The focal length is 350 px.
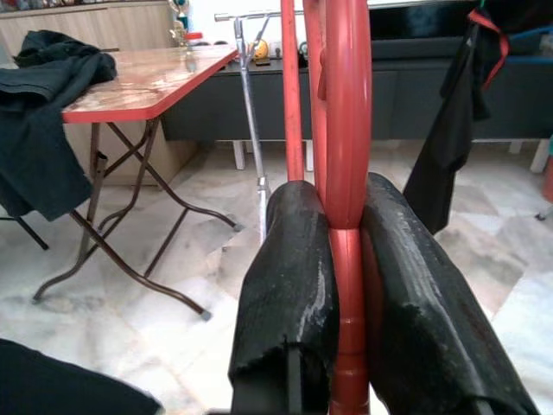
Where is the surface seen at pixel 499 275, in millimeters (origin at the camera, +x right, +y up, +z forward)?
(736, -238, 1129)

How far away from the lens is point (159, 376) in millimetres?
909

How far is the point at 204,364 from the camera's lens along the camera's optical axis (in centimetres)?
93.2

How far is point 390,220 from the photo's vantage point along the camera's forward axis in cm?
6.9

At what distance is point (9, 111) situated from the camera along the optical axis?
1.731ft

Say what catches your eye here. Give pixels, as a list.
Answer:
- red hanger [345, 130]

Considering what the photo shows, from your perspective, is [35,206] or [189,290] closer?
[35,206]

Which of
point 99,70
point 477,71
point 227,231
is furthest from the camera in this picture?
point 227,231

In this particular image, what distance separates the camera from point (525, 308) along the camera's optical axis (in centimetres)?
101.0

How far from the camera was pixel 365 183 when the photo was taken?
71 millimetres

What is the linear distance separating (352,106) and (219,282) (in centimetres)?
119.4

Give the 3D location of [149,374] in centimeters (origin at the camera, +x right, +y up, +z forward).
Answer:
(-33.8, -45.8, 91.5)

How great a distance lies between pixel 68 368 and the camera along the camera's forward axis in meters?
0.36

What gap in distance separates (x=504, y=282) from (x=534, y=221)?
0.43 m

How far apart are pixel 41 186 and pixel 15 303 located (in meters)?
0.85

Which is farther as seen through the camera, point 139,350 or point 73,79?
point 139,350

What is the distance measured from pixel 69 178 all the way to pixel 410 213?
64.0cm

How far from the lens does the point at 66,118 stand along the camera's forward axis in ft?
1.87
